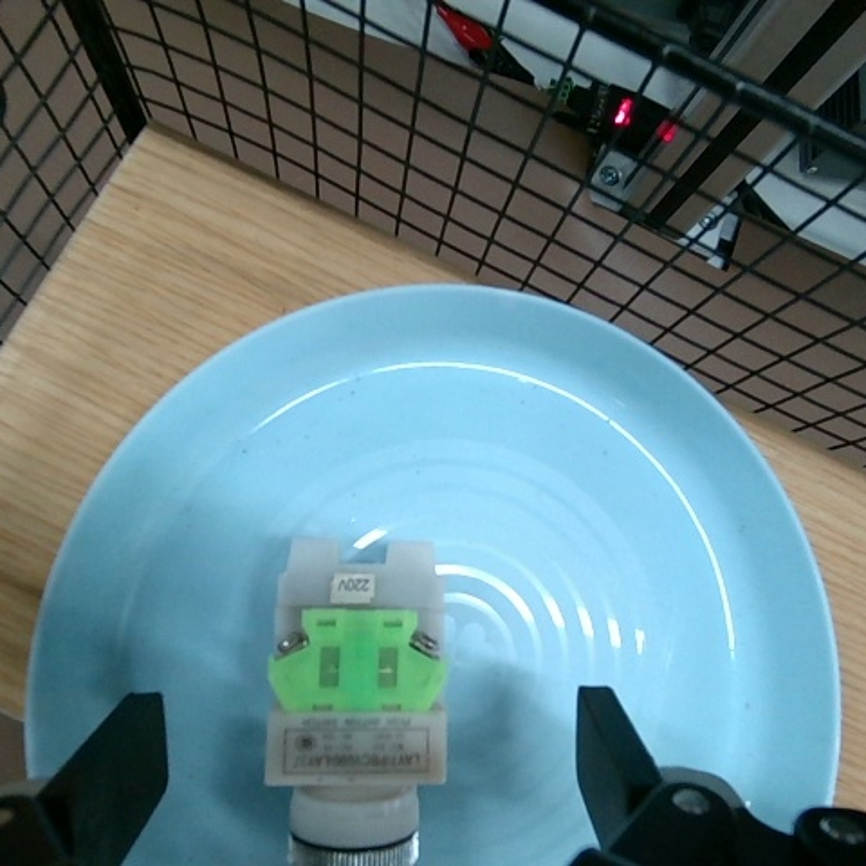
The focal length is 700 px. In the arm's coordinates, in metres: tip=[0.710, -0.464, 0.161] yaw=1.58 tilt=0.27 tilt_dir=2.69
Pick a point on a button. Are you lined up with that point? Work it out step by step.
Button: at (356, 679)
Where the gripper would land: (374, 705)
Offset right in the picture ≈ -0.005 m
Offset up in the picture ≈ 0.009 m
Picture right, in the arm's axes = (cos(yaw), sin(yaw)) = (cos(1.58), sin(1.58)) = (-0.009, 1.000)
Picture up, in the arm's axes = (-sin(yaw), cos(yaw)) = (-1.000, -0.009)
Move = offset right * picture right + offset up * picture up = -0.005 * (-0.009, 1.000) + 0.009 * (-1.000, -0.009) = (-0.009, -0.005) m
Target = tip + move = (0.710, -0.464) + (-0.009, -0.005) = (0.701, -0.469) m
Distance to move = sqrt((-0.009)^2 + (-0.005)^2) = 0.010 m
Lined up (within 0.02 m)? 0.010 < 0.02, so yes
